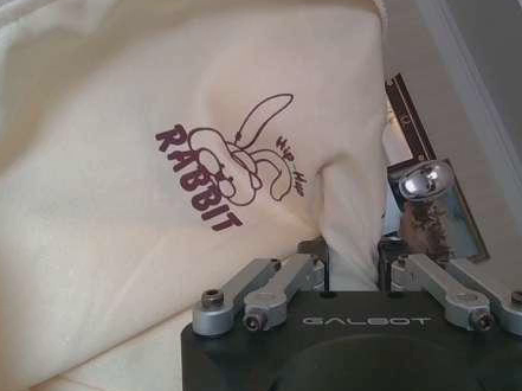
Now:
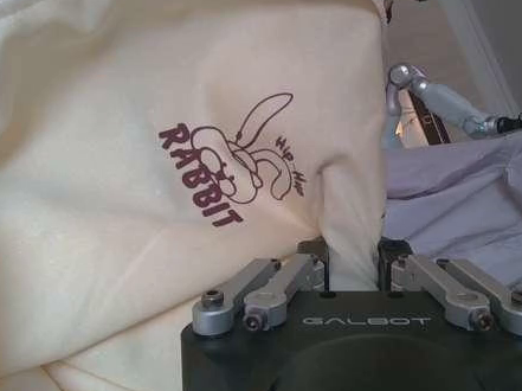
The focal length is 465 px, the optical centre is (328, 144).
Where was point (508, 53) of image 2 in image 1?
[483, 53]
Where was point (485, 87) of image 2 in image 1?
[462, 86]
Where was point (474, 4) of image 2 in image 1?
[448, 4]
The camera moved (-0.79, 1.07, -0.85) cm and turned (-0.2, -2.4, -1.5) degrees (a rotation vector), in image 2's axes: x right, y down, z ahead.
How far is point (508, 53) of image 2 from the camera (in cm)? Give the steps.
Same point in image 1: (483, 53)
Lens distortion: small
With the camera's turn undone = (483, 53) rotated by (0.2, 2.4, 1.5) degrees = (507, 54)
Parallax in x = 507 - 508 = -1 px, too small to triangulate
Depth by eye ~ 351.8 cm
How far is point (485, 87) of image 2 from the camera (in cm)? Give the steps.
Same point in image 1: (462, 86)
Lens distortion: small
With the camera's turn undone = (462, 86) rotated by (0.2, 2.4, 1.5) degrees = (485, 87)
Parallax in x = 485 - 485 = 0 px, too small to triangulate
Depth by eye ~ 375.1 cm
